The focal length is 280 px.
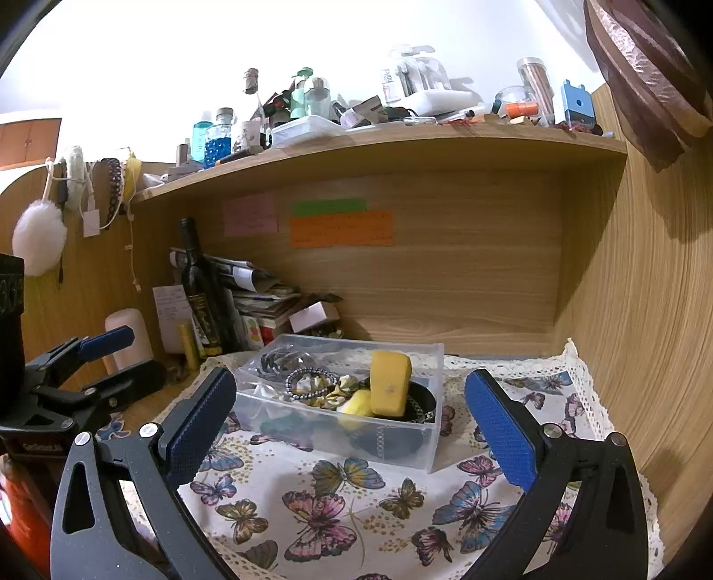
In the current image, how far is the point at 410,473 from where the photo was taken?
0.241m

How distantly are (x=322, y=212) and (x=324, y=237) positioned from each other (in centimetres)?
4.9

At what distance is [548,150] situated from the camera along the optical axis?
219 millimetres

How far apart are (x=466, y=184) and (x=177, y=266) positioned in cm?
57.7

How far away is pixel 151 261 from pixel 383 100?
0.545 m

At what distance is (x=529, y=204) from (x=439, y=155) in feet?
0.703

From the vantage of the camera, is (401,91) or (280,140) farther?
(401,91)

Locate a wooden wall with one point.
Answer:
(646,335)

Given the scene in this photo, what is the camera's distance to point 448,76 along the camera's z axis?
0.369 meters

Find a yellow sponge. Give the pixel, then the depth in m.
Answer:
[390, 388], 0.261 m

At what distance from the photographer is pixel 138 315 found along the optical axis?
0.386 m

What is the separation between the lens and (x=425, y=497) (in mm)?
210

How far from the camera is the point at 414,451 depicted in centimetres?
23.7

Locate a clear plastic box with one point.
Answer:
(415, 442)

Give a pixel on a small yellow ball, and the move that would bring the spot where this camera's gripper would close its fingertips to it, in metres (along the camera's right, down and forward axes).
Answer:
(357, 404), offset (0.007, 0.078, 0.145)

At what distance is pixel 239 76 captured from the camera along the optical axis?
47.7cm

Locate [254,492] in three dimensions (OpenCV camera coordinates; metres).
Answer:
(-0.099, 0.206, 0.221)

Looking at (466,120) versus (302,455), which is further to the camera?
(302,455)

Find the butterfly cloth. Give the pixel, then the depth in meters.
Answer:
(334,504), 0.211 meters

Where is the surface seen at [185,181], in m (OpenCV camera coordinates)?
(-0.242, -0.168, 0.327)

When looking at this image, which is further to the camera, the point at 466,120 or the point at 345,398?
the point at 345,398

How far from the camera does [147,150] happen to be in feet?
1.975

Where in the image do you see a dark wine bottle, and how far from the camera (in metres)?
(201, 295), 0.411 metres
